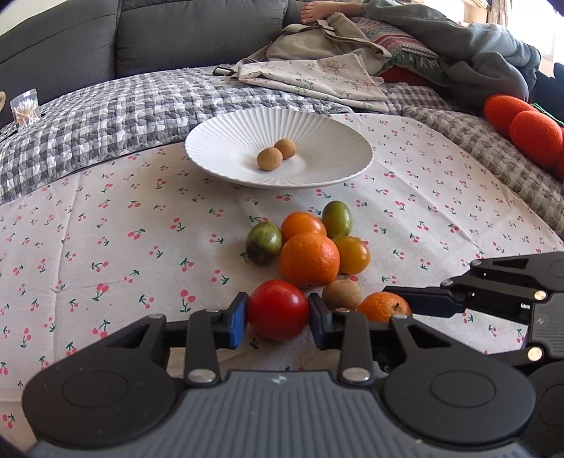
depth from camera for point 117,42
In mm, please. Roughly is fine. -> 559 millimetres.
Camera-wise, point 72,184 or point 390,111, which is closer? -> Point 72,184.
distance from camera to point 89,114? In mm, please. Roughly is fine. -> 306 millimetres.
